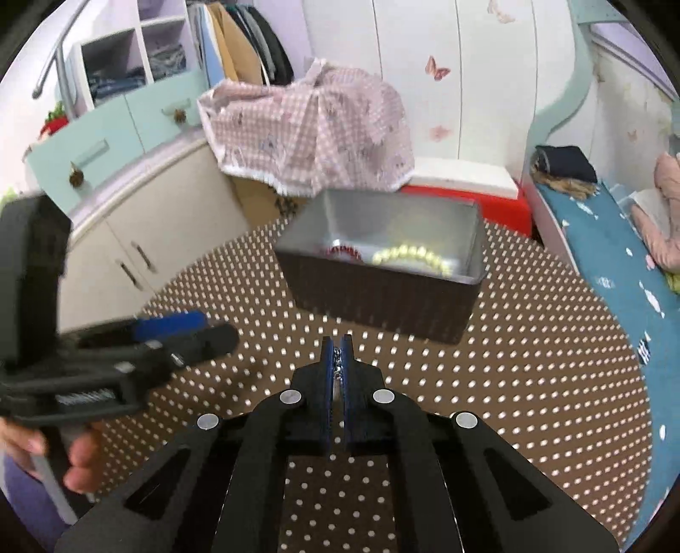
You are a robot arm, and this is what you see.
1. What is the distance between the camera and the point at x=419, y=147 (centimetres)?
123.5 cm or so.
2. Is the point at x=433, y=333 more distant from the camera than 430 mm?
No
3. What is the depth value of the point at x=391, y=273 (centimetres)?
The depth is 15.3 cm.
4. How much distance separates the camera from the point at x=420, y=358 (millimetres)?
About 178 mm from the camera.
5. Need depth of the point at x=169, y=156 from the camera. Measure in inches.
Its depth is about 27.1 in.
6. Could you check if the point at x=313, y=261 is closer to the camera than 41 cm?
Yes
